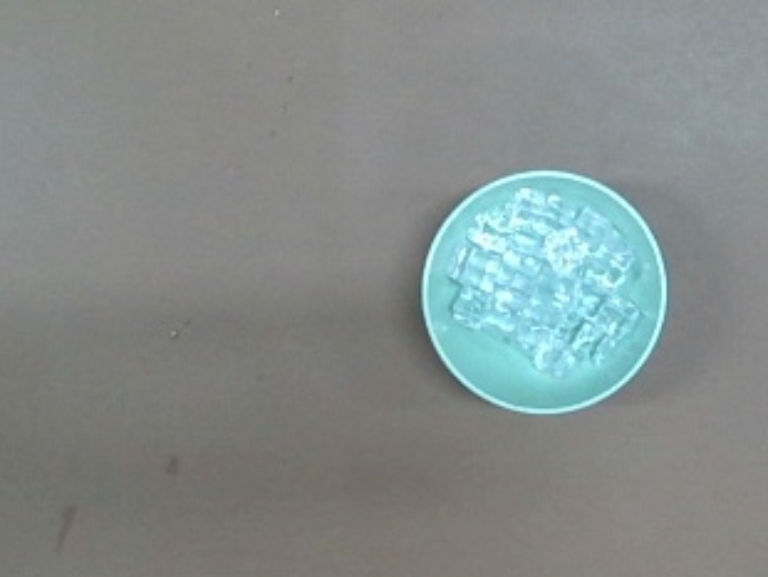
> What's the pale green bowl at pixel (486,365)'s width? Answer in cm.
13.6
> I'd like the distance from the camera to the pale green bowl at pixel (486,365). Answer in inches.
21.9
